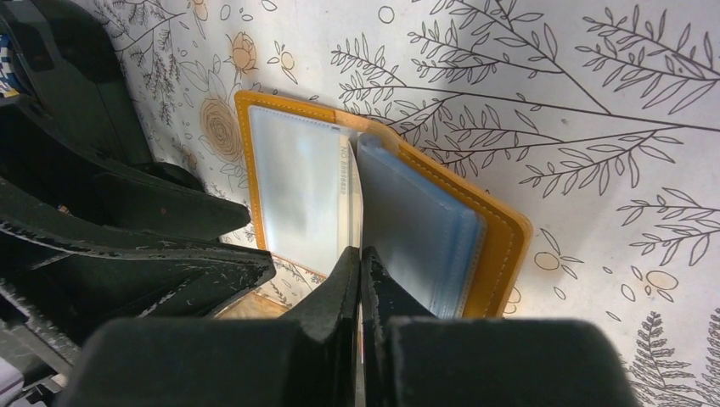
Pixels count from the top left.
**the depth at the point at 694,256?
A) 20.6 inches
B) 2.0 inches
C) 9.4 inches
D) 4.3 inches**
D

**How far from the camera would you say the point at 535,308 is?
A) 5.9 inches
B) 2.8 inches
C) 2.0 inches
D) 4.1 inches**
A

**How far is the point at 512,248 from me, looking through this camera?
A) 4.4 inches
B) 9.0 inches
C) 18.3 inches
D) 37.2 inches**
A

**camera-to-point at 182,224 minus camera-to-point at 652,142?
A) 4.0 inches
B) 1.9 inches
C) 8.2 inches
D) 16.7 inches**
A

**The point at 26,354 — depth?
A) 5.3 inches
B) 19.0 inches
C) 10.1 inches**
A

**What is the depth value of the point at 273,380?
A) 1.2 inches
B) 0.6 inches**
A

**How far is the point at 652,142 located from the point at 512,248?
A) 12.5 inches
B) 6.7 inches
C) 1.9 inches
D) 3.6 inches**
C

**I need the actual distance from the point at 694,256 to the point at 535,308, not the on-screen one.
A) 2.2 inches
B) 3.2 inches**
A

